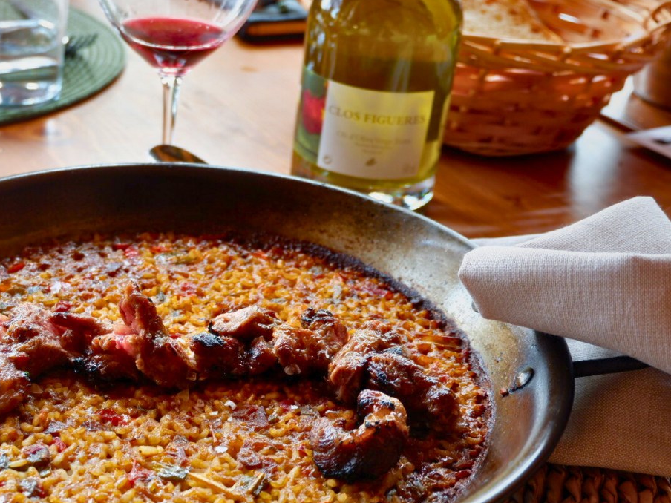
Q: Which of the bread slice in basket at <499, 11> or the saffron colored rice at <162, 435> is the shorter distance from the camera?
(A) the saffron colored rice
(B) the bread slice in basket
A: A
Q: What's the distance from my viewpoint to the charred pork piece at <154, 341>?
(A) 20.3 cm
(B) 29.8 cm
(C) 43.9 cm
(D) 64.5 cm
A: D
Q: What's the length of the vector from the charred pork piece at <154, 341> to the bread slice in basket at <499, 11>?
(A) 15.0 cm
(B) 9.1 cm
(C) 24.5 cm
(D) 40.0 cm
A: D
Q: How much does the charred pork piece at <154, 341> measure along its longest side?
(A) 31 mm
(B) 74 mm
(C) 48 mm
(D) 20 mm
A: C
